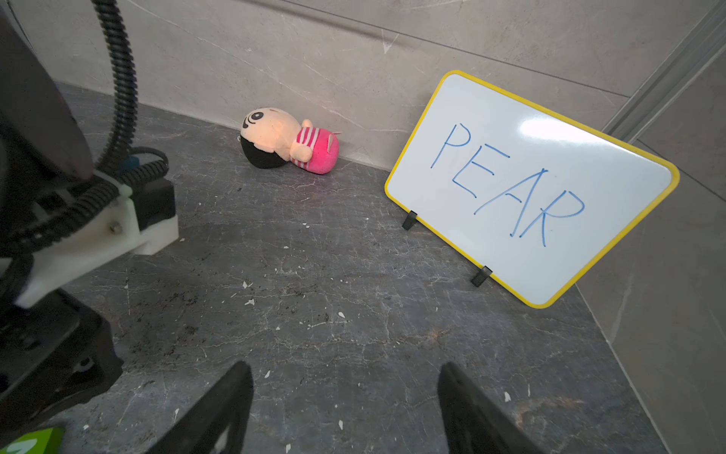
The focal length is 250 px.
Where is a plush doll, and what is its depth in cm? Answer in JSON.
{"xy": [278, 140], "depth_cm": 43.0}
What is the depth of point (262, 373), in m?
0.259
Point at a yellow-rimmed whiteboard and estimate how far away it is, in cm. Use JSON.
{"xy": [528, 188], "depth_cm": 34.8}
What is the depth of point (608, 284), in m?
0.444
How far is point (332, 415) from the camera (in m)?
0.246
